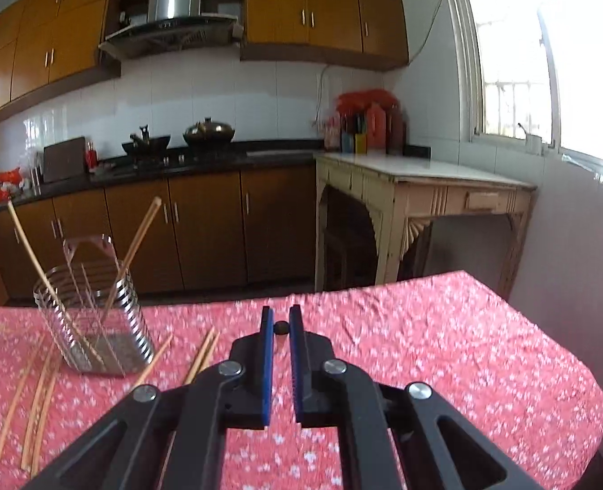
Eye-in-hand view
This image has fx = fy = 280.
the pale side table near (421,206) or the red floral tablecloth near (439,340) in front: the red floral tablecloth
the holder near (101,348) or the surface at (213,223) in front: the holder near (101,348)
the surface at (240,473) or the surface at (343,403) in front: the surface at (343,403)
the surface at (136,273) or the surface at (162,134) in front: the surface at (136,273)
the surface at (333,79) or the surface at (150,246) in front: the surface at (150,246)
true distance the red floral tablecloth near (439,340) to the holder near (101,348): 47.0 cm
